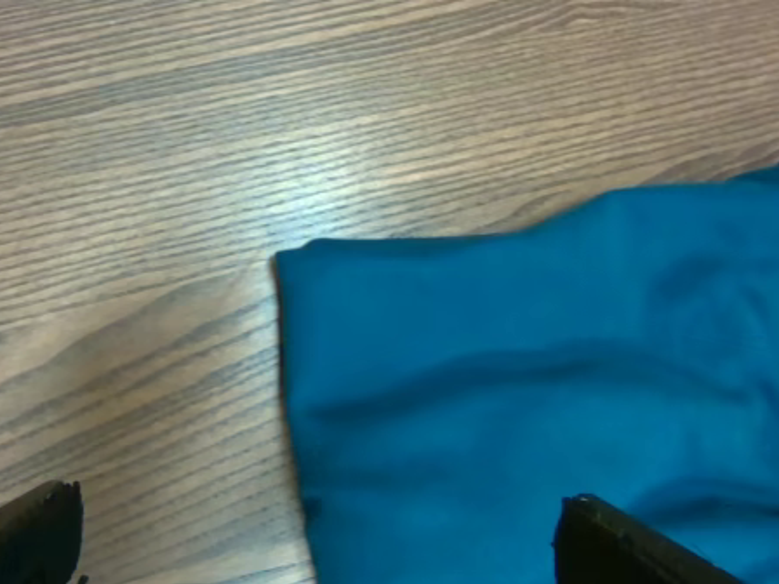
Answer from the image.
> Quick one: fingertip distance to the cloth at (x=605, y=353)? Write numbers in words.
Eight inches
